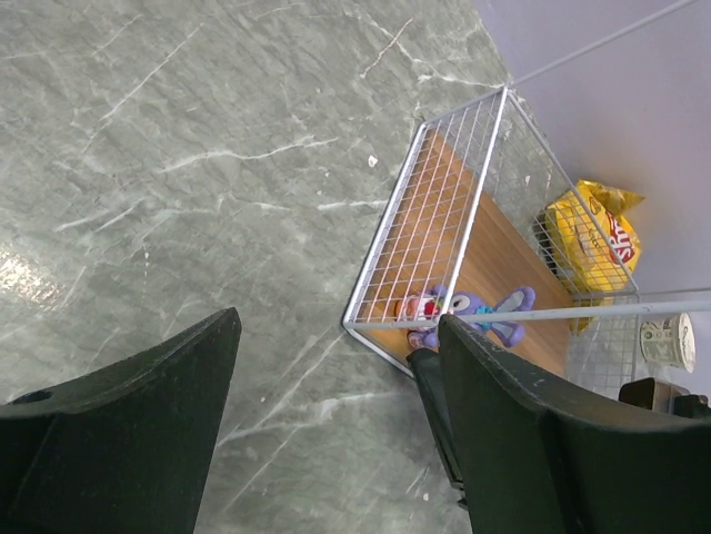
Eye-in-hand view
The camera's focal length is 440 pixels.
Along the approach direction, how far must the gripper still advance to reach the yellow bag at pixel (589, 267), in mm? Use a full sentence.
The forward distance from the fingertips along the tool axis to the yellow bag at pixel (589, 267) is 238 mm.
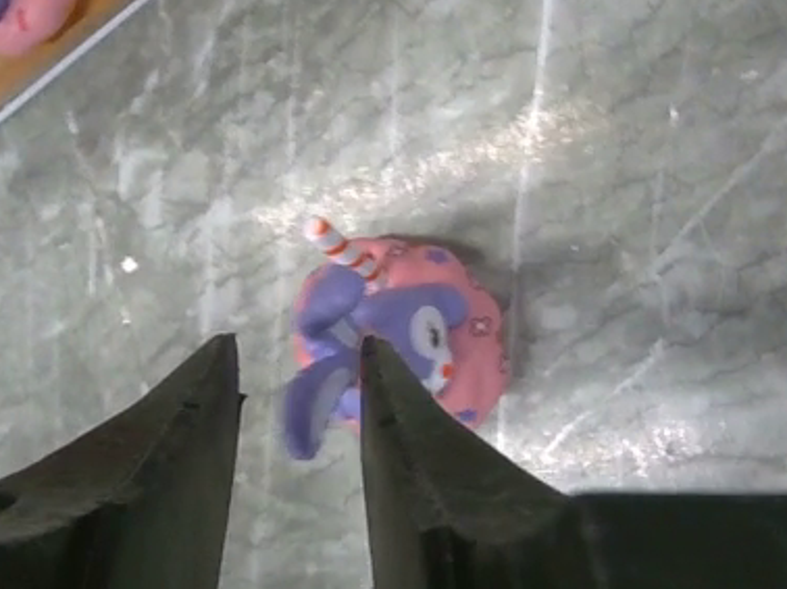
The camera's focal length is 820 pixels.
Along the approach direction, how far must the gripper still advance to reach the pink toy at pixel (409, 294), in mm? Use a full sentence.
The forward distance from the fingertips along the tool axis to the pink toy at pixel (409, 294) is 31 mm.
